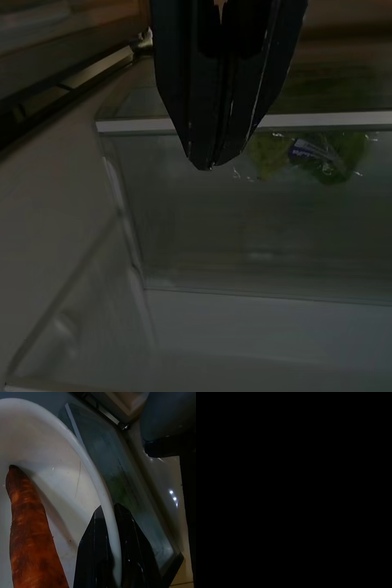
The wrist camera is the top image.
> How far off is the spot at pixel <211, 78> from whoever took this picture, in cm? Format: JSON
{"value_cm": 7.3}
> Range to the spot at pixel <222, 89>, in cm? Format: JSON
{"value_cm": 7.5}
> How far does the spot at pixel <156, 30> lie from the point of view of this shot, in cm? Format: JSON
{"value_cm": 6.9}
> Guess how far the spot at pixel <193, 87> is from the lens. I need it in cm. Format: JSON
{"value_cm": 7.4}
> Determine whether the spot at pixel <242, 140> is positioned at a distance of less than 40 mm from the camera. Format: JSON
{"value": false}
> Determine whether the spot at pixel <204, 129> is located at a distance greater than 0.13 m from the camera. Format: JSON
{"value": false}
